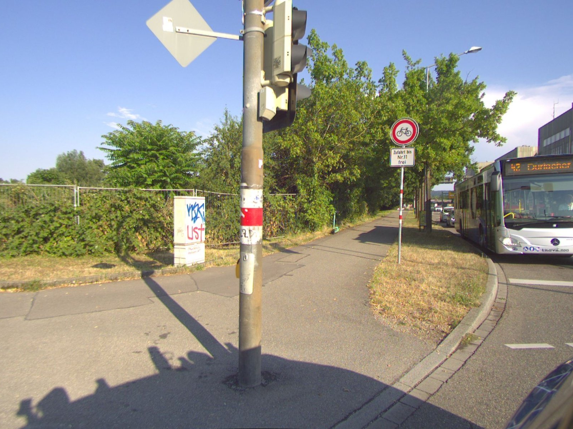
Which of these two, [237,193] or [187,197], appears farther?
[237,193]

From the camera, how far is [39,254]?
925cm

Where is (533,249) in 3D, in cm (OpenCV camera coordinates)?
(663, 92, 1011)

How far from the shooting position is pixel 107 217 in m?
10.1

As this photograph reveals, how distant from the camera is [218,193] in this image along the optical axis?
12.6m

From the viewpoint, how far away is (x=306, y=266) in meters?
8.30

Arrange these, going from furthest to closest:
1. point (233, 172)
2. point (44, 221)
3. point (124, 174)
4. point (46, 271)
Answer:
point (233, 172) > point (124, 174) > point (44, 221) > point (46, 271)

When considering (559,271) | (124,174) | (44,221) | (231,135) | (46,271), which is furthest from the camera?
(231,135)

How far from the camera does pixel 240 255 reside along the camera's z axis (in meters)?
9.14

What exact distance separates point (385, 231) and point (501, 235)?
986 centimetres

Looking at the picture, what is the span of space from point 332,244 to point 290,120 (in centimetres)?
990

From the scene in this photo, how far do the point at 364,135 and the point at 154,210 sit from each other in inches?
390

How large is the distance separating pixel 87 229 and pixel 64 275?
13.1 feet

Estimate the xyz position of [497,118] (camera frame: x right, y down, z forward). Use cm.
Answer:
(840, -372, 1480)

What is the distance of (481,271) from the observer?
768 centimetres

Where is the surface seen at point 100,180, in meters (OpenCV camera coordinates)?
(-6.26, -1.11, 11.53)

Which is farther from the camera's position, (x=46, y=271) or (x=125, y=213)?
(x=125, y=213)

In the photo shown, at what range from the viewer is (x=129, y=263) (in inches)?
304

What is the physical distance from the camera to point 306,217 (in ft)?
53.3

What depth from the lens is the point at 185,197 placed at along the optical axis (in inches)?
446

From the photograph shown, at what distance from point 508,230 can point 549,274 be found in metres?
1.94

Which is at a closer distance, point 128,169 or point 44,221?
point 44,221

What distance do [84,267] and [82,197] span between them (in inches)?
138
